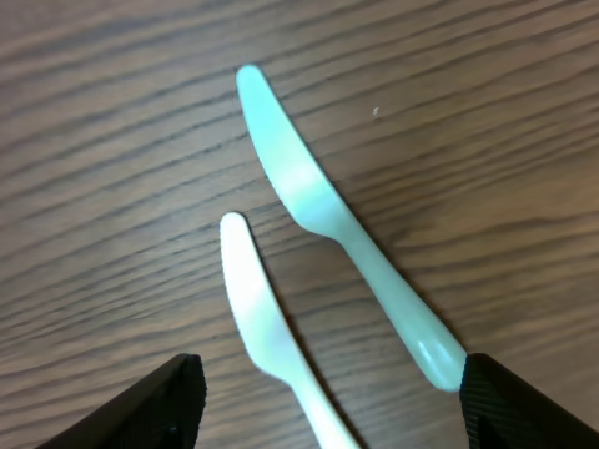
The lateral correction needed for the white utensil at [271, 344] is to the left.
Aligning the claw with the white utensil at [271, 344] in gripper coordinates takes 25 millimeters to the left and 55 millimeters down.
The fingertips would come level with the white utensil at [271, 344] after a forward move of 72 millimeters.
